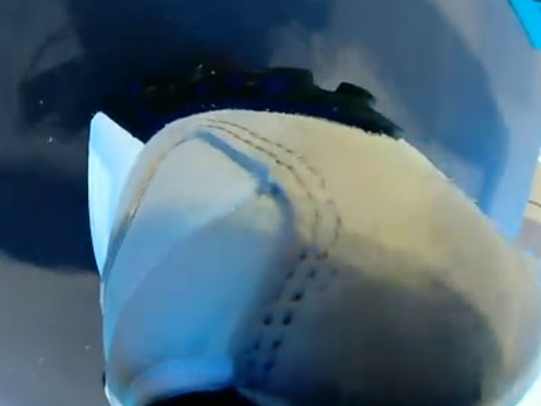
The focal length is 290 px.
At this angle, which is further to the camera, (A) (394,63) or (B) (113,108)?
(A) (394,63)

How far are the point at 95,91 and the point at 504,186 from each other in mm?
537

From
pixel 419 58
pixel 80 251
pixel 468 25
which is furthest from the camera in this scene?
pixel 468 25

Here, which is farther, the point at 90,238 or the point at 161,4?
the point at 90,238

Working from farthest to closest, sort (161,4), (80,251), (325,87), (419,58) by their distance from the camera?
(419,58), (325,87), (80,251), (161,4)

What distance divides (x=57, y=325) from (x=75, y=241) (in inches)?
2.16

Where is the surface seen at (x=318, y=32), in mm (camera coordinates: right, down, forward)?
(23, -80, 119)

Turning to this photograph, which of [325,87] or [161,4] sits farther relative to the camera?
[325,87]

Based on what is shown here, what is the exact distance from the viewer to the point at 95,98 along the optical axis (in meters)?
0.09

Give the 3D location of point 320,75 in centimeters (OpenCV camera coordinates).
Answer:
(2.4, -6.1, 12.8)

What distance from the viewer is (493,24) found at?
0.681ft

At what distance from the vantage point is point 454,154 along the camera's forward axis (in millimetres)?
226

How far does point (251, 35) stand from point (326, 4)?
0.149 feet

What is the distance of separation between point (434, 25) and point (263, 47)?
14.5 centimetres

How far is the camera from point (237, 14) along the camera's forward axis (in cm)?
9.8

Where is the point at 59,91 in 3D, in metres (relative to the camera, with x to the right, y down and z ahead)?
(-0.077, -0.037, 0.078)

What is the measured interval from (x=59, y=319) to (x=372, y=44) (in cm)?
22.2

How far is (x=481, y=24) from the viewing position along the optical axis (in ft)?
0.63

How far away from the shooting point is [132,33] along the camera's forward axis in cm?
8.3

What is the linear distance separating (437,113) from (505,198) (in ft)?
1.23

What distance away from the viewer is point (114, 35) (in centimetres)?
8.0

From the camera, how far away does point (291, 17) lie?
110 mm

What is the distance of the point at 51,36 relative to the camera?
68 millimetres
